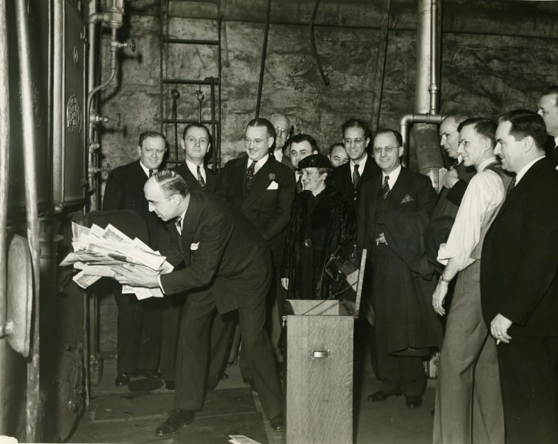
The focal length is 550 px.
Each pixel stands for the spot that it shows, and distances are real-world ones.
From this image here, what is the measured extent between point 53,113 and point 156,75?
2.41 m

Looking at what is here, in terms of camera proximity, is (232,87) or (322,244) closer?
(322,244)

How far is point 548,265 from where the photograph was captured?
8.18ft

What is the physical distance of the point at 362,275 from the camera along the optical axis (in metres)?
2.89

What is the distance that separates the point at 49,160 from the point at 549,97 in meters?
3.00

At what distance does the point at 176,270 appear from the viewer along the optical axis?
339 centimetres

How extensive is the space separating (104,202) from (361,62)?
3074 millimetres

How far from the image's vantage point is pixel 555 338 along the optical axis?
2.62 meters

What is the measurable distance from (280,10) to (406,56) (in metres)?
1.45

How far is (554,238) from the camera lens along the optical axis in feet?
8.19

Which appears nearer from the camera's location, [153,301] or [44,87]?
[44,87]

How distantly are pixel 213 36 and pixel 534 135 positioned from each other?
12.5ft

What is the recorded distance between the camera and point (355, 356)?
5.00m

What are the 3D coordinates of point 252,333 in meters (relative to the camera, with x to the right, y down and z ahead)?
(-0.17, 0.71, 3.49)

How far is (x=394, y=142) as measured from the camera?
406 centimetres

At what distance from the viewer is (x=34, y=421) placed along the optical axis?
76.0 inches

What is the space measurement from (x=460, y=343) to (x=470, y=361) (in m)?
0.11

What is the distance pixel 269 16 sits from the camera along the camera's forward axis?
18.3ft

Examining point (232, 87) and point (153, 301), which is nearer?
point (153, 301)

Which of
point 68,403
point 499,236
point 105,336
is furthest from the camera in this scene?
point 105,336

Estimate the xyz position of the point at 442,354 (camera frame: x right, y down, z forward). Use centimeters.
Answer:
(87, 71, 292)

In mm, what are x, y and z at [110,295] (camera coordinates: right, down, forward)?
(-1681, 736, 5473)

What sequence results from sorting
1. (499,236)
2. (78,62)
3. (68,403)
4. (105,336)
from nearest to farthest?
1. (499,236)
2. (68,403)
3. (78,62)
4. (105,336)
